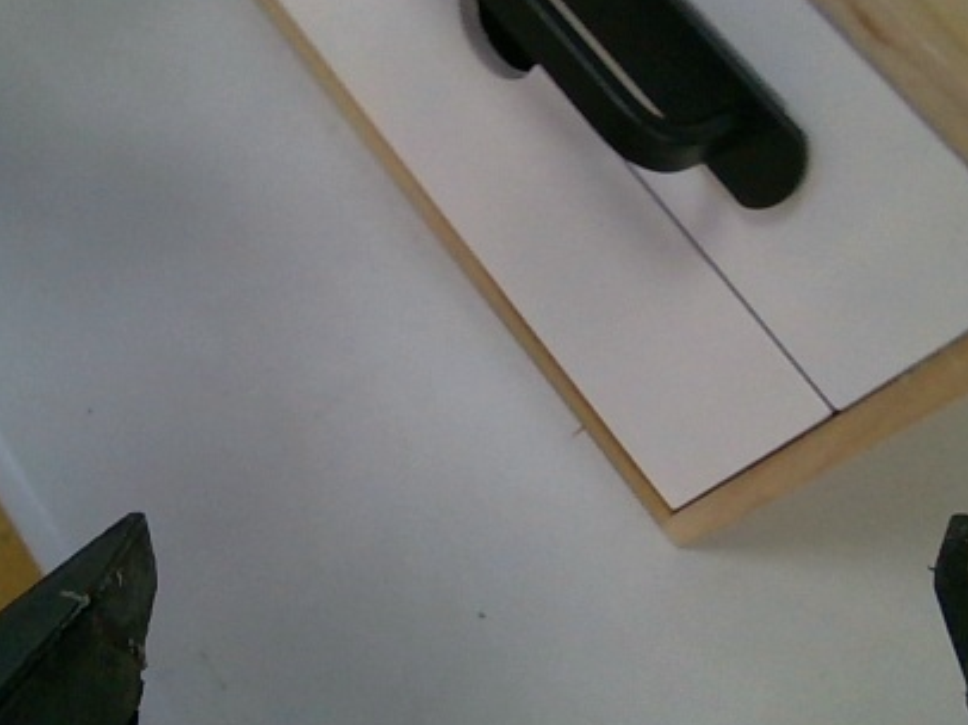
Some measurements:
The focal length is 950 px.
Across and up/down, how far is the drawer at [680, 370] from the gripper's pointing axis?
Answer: Shift 6.7 centimetres right and 9.9 centimetres down.
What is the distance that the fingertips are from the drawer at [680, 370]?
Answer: 22.3 centimetres, roughly.
